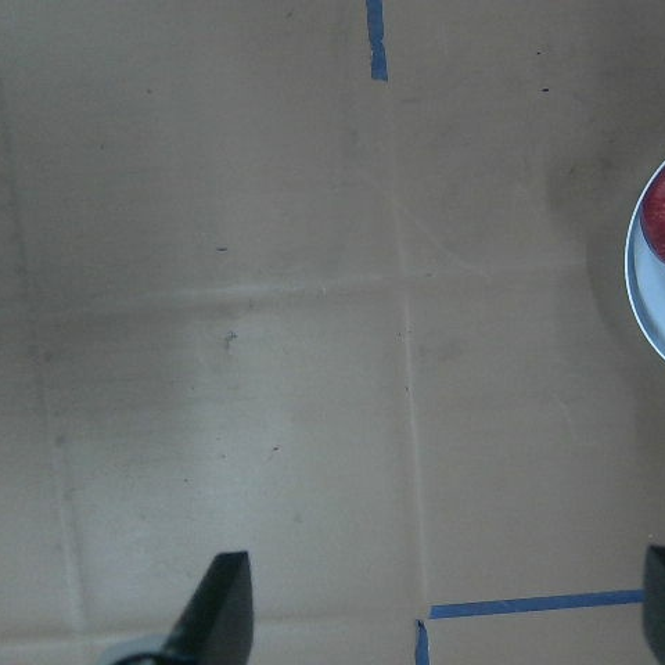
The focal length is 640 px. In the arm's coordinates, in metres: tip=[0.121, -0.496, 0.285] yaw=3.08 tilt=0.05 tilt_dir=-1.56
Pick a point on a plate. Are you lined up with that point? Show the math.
Plate: pixel (664, 326)
Where the gripper would land: (417, 399)
Gap right in the image ≈ 0.163 m
Gap up in the image ≈ 0.048 m
Image right, in the arm's axes = (cos(yaw), sin(yaw)) = (cos(3.08), sin(3.08)) = (-0.998, 0.062)
Image up, in the arm's axes = (-sin(yaw), cos(yaw)) = (-0.062, -0.998)
Move = gap right · image right + gap up · image up = 0.163 · (-0.998, 0.062) + 0.048 · (-0.062, -0.998) = (-0.166, -0.038) m
Target = tip + move = (0.121, -0.496) + (-0.166, -0.038) = (-0.045, -0.534) m
Distance to move = √((-0.166)² + (-0.038)²) = 0.170 m
Lined up (within 0.02 m)? 0.170 ≥ 0.02, so no
